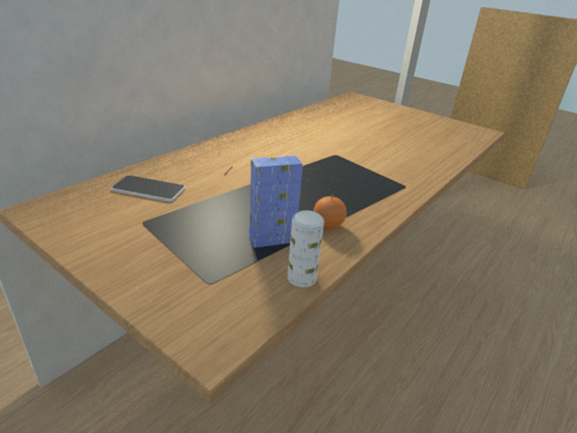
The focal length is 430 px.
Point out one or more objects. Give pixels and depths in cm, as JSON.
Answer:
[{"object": "box", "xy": [273, 198], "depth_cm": 80.6}, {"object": "phone", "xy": [148, 188], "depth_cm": 101.3}, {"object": "can", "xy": [305, 248], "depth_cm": 71.3}]

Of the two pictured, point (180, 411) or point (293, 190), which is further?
point (180, 411)

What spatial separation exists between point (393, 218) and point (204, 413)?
0.82 metres

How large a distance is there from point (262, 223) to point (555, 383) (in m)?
1.28

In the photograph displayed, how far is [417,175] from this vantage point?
3.913ft

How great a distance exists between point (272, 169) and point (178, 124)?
694 mm

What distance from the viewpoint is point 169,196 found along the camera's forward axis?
3.242 ft

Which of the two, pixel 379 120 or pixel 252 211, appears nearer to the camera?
pixel 252 211

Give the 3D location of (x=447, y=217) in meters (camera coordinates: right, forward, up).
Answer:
(0.880, 2.367, -0.006)

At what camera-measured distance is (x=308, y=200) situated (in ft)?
3.38

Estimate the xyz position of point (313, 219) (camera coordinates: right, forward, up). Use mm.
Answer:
(41, 707, -5)

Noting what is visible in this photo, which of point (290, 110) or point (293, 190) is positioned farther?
point (290, 110)

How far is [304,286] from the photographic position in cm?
75.8

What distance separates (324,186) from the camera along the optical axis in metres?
1.10

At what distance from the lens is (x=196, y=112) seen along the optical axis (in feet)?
4.57

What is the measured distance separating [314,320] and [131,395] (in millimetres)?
682

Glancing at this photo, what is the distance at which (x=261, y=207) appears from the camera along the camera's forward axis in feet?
2.65

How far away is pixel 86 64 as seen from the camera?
1056mm
